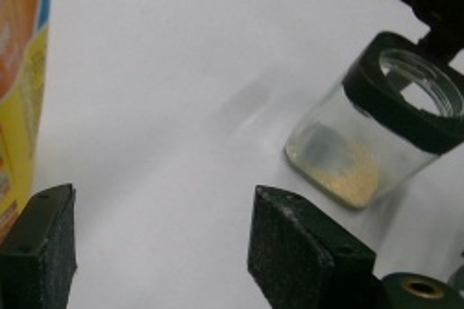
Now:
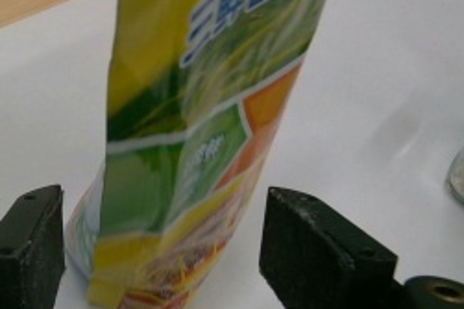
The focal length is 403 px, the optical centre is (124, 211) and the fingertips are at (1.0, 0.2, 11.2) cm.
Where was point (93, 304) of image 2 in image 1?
out of view
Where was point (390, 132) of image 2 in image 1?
[240, 103]
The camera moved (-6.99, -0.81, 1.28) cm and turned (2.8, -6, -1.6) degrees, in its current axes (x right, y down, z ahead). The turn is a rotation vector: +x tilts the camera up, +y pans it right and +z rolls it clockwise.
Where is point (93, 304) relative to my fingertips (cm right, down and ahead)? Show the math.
Match in image 1: out of view, so can't triangulate
Depth ≈ 18.7 cm
Right of the camera = (x - centre x) · depth / focal length = (93 - 124) · 18.7 / 403 = -1.4 cm
Down from the camera = (y - centre y) · depth / focal length = (304 - 211) · 18.7 / 403 = 4.3 cm
Offset = (right, down, depth) - fingertips = (-1.4, 4.3, 18.7) - (1.0, 0.2, 11.2) = (-2.4, 4.1, 7.5) cm
Is that point where the fingertips would close? no
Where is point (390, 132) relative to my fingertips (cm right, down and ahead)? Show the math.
Match in image 1: (240, 103)
Lens distortion: small
Without the rotation = (240, 103) rotated by (-2.8, 6, 1.6) degrees = (288, 124)
Shift in x = 288 - 390 = -102 px
Pixels from centre = 288 - 124 = 164 px
Depth = (focal length · move right - pixels from centre · move ahead) / shift = (403 · (-6.99) - 164 · 1.28) / (-102) = (-2816.97 - 209.92) / (-102) = -3026.89 / (-102) = 29.7 cm
Right of the camera ≈ 19.9 cm
Down from the camera ≈ -5.9 cm
Offset = (right, down, depth) - fingertips = (19.9, -5.9, 29.7) - (1.0, 0.2, 11.2) = (18.9, -6.1, 18.5) cm
Is that point where the fingertips would close? no
